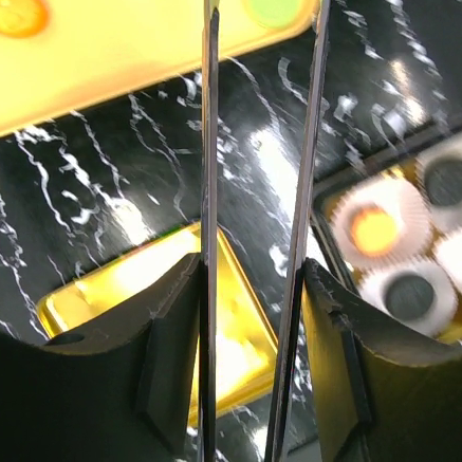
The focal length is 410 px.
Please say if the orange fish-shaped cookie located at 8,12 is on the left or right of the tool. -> left
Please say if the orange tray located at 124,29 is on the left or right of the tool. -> left
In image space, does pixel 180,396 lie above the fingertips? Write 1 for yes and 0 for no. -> 0
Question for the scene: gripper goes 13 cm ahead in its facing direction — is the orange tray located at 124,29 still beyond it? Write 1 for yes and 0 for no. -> 1
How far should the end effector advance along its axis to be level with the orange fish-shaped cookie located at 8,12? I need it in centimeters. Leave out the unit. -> 21.9
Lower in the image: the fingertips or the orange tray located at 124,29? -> the fingertips
